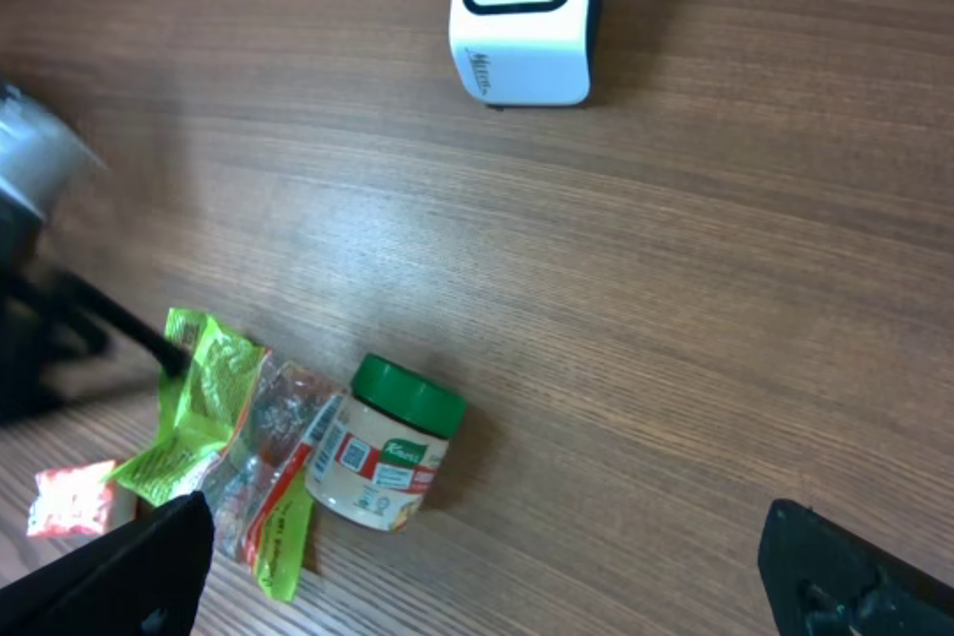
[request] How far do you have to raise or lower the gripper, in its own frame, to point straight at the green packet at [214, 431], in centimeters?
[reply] Down 16.1 cm
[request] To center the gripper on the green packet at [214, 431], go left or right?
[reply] Left
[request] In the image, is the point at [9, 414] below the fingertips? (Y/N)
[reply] N
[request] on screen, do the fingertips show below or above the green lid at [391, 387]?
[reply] Below
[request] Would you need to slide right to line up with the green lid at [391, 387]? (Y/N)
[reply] N
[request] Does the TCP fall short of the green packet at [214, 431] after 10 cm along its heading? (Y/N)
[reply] Y
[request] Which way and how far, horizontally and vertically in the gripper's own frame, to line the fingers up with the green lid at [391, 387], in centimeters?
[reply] Left 5.1 cm, then down 8.9 cm
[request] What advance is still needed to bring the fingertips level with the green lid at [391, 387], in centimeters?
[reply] 18.7 cm
